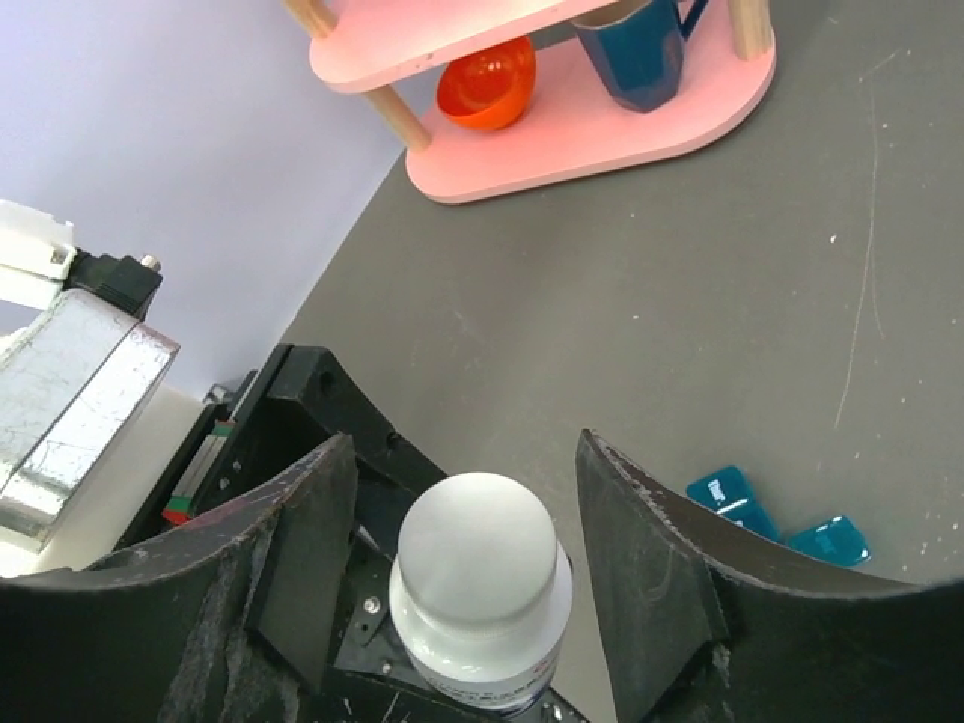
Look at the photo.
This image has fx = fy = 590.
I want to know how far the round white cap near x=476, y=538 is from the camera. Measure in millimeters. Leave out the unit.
143
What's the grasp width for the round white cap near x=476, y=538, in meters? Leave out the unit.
0.038
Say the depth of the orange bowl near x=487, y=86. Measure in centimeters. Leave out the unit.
62.1
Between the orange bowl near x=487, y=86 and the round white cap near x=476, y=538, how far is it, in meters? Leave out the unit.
0.585
